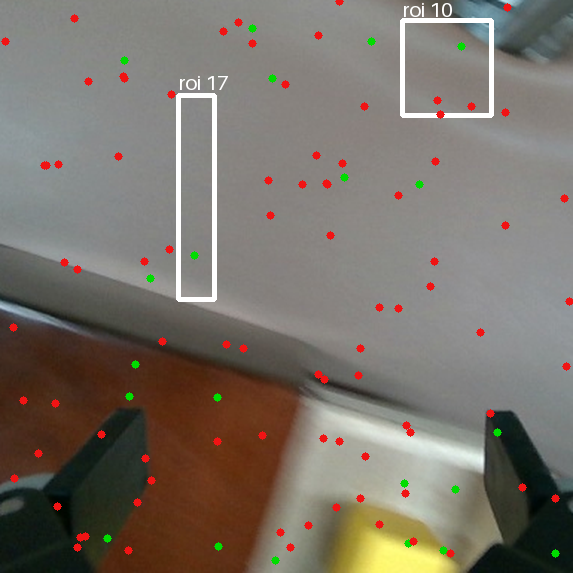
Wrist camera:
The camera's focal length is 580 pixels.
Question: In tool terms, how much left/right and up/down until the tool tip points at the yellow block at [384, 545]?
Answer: 3.0 cm right; 14.3 cm down.

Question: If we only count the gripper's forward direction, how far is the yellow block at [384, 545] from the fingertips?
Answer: 16.1 cm.

